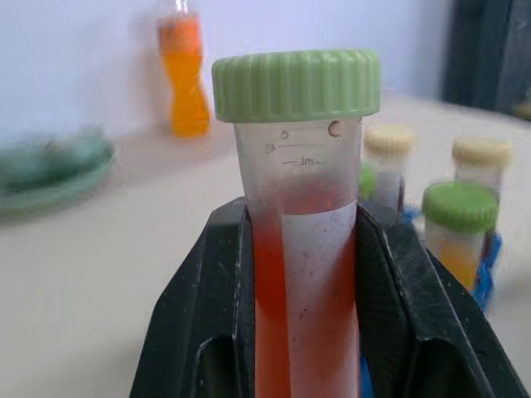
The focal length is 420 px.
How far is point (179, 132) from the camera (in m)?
0.660
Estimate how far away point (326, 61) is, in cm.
7.2
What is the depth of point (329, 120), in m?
0.077
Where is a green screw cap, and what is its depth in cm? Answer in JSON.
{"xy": [285, 87], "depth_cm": 7.3}
